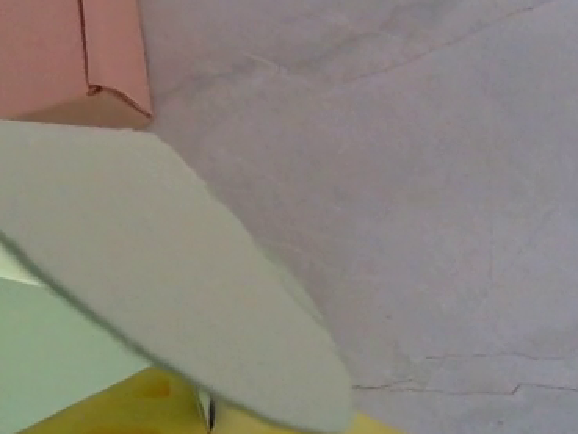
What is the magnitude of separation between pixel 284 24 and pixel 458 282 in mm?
101

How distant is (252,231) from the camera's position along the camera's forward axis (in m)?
0.207

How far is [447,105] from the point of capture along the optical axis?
20.0 centimetres

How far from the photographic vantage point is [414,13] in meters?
0.203

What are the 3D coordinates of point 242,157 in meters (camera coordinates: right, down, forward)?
(-0.016, -0.020, 0.210)

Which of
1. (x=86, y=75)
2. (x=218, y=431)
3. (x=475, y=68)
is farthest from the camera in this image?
(x=475, y=68)

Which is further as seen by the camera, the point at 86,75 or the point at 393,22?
the point at 393,22

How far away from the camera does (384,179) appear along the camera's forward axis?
0.661ft

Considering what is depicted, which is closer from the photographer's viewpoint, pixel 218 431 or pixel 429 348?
pixel 218 431

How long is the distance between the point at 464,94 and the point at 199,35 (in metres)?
0.092

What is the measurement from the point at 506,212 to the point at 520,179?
0.035 ft

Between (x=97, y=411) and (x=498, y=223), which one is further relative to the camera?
(x=498, y=223)

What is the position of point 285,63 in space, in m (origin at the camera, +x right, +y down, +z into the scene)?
(-0.001, -0.053, 0.209)

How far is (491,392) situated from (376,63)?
0.346ft

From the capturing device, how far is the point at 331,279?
20.2 cm

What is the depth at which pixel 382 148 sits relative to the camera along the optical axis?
0.663 feet

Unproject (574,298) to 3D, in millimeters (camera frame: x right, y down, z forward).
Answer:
(80, 23, 190)

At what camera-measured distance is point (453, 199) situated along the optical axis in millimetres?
197

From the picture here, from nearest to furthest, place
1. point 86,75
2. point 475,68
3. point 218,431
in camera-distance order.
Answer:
point 218,431, point 86,75, point 475,68

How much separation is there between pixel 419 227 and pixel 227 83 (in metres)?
0.080

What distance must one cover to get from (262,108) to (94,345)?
9.8cm

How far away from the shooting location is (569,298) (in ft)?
0.625

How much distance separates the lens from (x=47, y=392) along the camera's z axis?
0.207m
